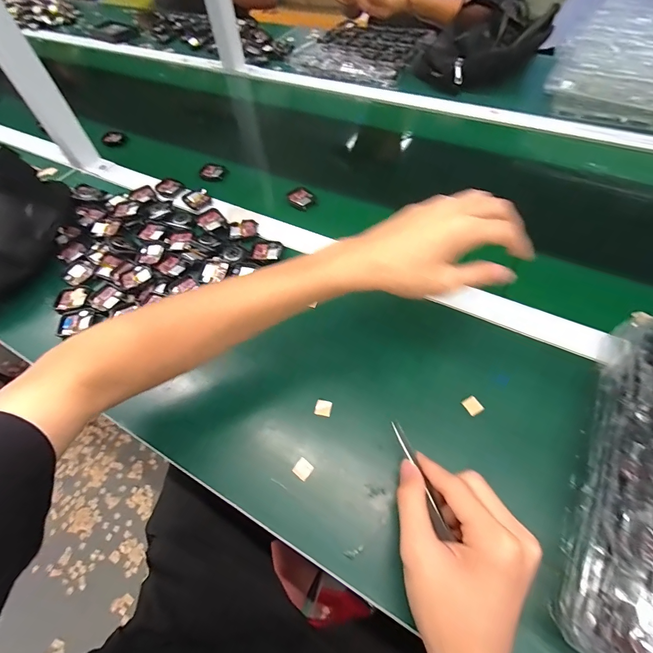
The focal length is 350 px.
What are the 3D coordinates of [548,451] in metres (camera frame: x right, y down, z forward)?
(0.209, 0.118, 0.332)

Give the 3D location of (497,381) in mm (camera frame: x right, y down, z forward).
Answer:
(182, 58, 375)

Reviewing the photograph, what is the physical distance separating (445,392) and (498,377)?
5.8cm

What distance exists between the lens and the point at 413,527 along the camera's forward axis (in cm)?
25.4

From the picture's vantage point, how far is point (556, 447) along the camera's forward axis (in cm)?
32.9

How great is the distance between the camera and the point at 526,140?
2.421 ft

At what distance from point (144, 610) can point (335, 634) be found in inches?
9.20

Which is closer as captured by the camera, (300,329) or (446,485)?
(446,485)

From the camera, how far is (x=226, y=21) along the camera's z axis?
78.3 cm

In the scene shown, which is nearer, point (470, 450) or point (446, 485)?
point (446, 485)

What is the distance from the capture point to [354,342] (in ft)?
1.459

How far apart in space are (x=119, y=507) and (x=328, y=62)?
1.315m

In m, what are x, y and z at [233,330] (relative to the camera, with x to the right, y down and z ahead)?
(-0.080, 0.004, 0.302)

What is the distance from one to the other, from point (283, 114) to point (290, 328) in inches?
41.24

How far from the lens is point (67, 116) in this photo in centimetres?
59.6

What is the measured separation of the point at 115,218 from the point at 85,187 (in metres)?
0.127

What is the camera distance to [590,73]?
0.594 metres

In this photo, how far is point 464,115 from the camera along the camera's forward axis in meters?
0.724

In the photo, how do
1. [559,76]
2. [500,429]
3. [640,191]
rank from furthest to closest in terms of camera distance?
[640,191]
[559,76]
[500,429]

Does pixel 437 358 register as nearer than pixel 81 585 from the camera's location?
Yes

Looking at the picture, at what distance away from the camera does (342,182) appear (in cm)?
141.7

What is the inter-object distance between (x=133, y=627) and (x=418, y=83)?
105.8cm

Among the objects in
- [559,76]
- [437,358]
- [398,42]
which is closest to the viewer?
[437,358]
